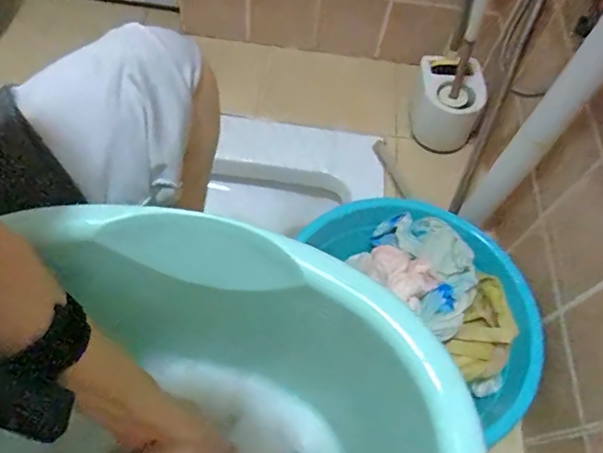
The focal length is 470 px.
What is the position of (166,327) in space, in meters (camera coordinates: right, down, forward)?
(-0.160, 0.121, 0.562)

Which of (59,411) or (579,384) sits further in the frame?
(579,384)

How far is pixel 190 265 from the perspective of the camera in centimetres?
39.8

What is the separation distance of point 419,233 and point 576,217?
0.217 m

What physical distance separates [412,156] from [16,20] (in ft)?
3.386

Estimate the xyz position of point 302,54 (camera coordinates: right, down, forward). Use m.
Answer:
(0.001, -0.387, 1.064)

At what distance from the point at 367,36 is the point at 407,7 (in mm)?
98

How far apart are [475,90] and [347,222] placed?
1.242 feet

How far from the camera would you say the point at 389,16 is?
985 millimetres

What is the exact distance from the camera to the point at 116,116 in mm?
421

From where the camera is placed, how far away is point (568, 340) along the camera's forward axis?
0.625 meters

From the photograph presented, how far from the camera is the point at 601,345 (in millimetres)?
572

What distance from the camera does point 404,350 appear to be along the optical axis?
0.344 metres

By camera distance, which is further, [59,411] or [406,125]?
[406,125]

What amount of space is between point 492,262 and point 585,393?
7.87 inches

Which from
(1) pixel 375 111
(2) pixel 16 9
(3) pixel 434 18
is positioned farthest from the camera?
(2) pixel 16 9

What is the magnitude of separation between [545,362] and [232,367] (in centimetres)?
43.0

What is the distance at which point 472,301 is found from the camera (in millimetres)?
634

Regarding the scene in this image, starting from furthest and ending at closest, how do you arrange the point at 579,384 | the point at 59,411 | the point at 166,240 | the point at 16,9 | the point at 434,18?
the point at 16,9
the point at 434,18
the point at 579,384
the point at 166,240
the point at 59,411

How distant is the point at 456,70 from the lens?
937 millimetres

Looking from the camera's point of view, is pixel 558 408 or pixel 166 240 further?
pixel 558 408

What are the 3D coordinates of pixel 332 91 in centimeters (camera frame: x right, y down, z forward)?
(7.0, -30.6, 107.3)

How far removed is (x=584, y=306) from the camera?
60.4 centimetres
